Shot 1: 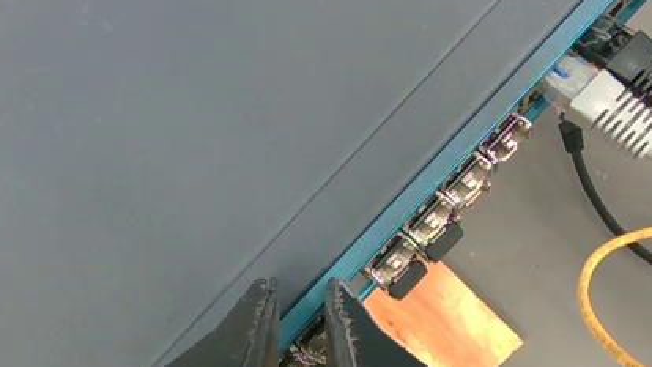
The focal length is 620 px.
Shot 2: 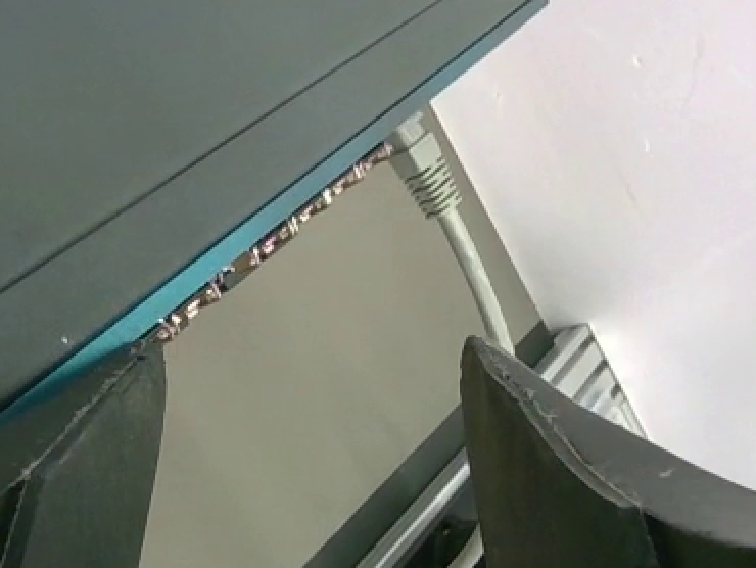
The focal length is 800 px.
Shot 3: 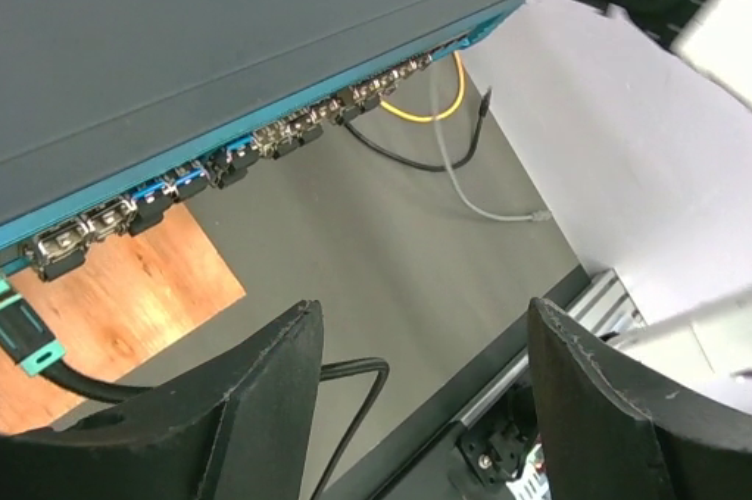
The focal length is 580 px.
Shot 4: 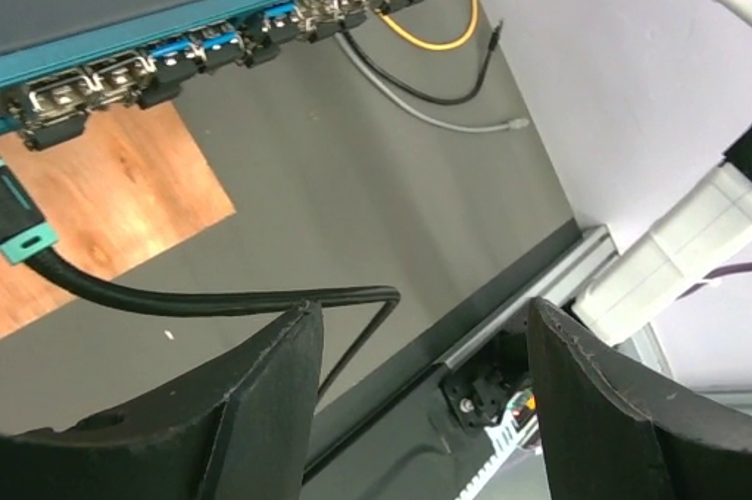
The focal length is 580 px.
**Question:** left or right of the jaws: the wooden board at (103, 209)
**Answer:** left

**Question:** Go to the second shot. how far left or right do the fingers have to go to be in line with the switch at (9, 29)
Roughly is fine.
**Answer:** left 56 millimetres

